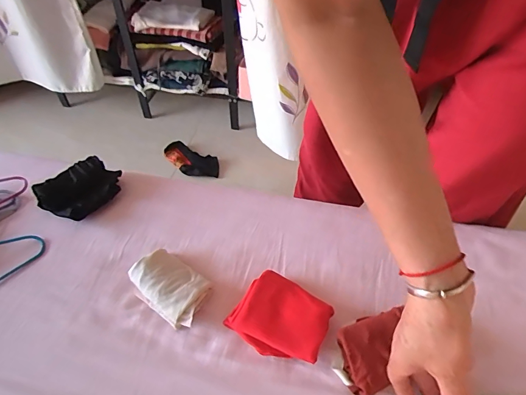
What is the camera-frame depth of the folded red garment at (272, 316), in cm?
41.3
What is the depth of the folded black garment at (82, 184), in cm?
54.7
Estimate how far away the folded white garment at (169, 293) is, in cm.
44.3
